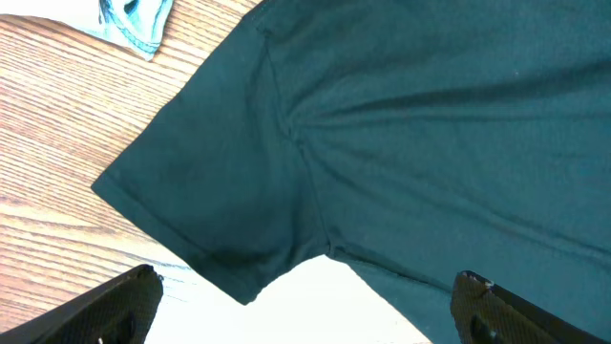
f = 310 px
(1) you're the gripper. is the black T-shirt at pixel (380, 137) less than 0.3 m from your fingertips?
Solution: yes
